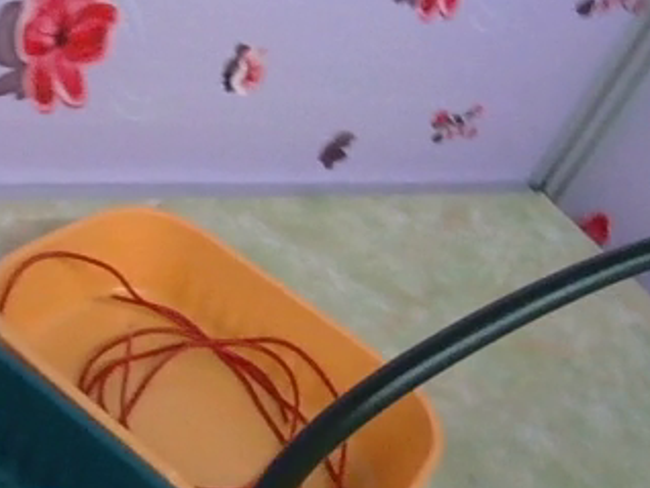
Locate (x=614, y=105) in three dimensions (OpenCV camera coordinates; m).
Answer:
(0.301, -0.146, 0.891)

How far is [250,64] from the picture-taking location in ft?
2.12

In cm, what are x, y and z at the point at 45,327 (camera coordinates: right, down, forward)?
(-16.7, 5.0, 46.5)

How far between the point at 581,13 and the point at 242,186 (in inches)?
14.74

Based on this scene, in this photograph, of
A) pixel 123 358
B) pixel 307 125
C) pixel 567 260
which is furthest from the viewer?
pixel 567 260

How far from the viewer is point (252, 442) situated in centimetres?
46.8

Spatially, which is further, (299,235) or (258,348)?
(299,235)

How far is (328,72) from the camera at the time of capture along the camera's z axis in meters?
0.69

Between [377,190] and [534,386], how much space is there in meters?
0.26

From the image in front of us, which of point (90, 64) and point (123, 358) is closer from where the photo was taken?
point (123, 358)

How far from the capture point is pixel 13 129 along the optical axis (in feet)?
1.87

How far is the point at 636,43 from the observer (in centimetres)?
86.6

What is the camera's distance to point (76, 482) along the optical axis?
1.197ft

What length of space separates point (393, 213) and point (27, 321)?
0.39 m

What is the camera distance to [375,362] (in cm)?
47.3

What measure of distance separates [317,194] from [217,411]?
29.4 centimetres

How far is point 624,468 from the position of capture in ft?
1.94
